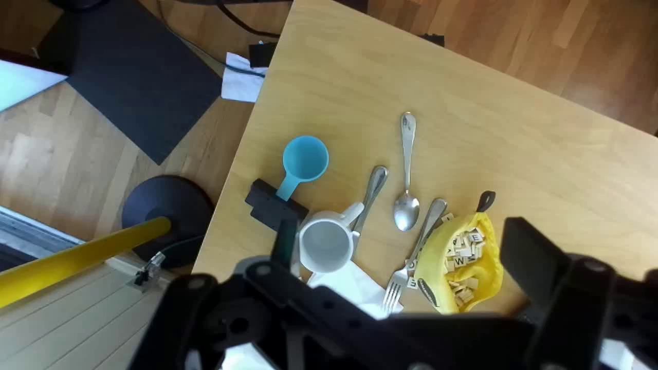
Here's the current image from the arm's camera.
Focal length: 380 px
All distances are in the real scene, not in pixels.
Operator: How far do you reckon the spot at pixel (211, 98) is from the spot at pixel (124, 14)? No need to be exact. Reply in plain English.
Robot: The estimated distance from the spot at pixel (124, 14) to the spot at pixel (211, 98) is 0.4m.
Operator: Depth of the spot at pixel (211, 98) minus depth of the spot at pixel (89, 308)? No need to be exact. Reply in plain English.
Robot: The spot at pixel (211, 98) sits deeper in the scene than the spot at pixel (89, 308), by 0.2m.
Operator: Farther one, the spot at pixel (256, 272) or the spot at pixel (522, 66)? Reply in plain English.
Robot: When the spot at pixel (256, 272) and the spot at pixel (522, 66) are compared by camera distance, the farther is the spot at pixel (522, 66).
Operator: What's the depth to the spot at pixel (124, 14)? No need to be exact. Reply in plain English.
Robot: In camera coordinates, the spot at pixel (124, 14) has a depth of 1.3m.
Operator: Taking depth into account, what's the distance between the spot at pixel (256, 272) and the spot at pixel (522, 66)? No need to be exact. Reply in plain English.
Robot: The straight-line distance between the spot at pixel (256, 272) and the spot at pixel (522, 66) is 1.5m.
